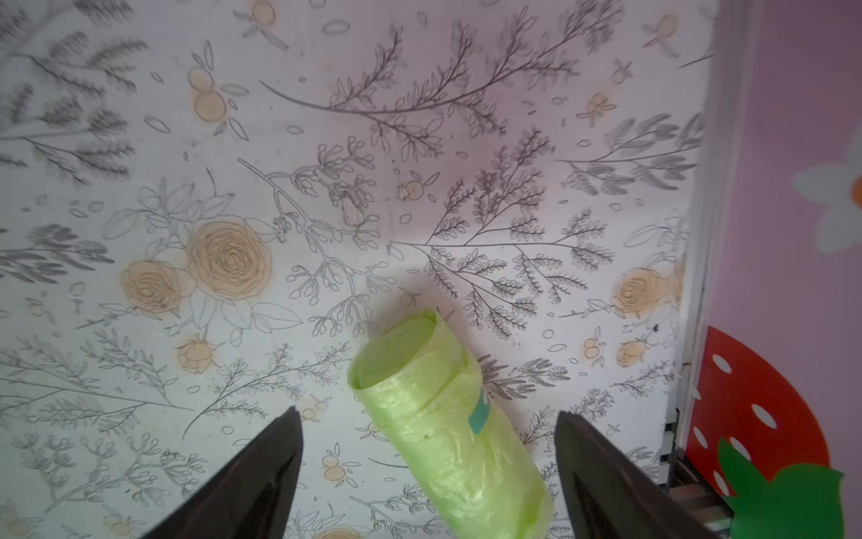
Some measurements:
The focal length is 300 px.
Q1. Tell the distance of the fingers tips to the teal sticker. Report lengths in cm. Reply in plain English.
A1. The distance from the fingertips to the teal sticker is 7.7 centimeters.

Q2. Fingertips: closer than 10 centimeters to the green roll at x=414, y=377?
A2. Yes

